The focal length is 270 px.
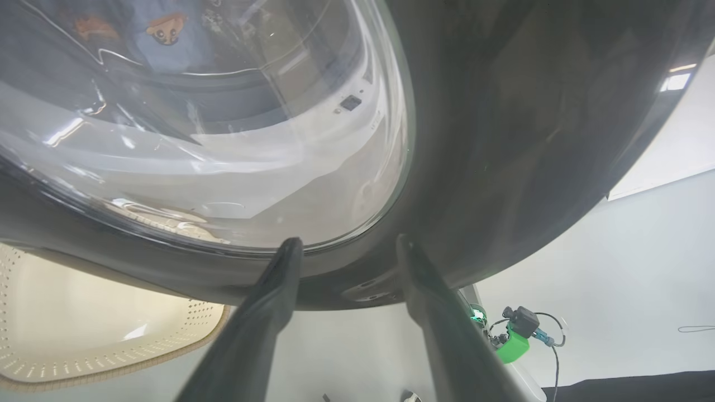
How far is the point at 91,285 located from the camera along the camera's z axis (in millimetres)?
439

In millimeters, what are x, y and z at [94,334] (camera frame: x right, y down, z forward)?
(-423, 226, 417)

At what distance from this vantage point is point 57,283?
405 millimetres

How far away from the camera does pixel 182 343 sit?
0.48 m

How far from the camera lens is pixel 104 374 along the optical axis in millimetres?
391

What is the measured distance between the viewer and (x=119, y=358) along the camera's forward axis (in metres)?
0.42

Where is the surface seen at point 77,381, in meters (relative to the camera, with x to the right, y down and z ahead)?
(-0.405, 0.271, 0.367)

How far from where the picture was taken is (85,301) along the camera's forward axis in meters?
0.43

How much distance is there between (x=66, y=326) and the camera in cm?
39.7

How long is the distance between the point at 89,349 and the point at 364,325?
617 mm

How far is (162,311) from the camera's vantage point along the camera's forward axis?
0.50 metres
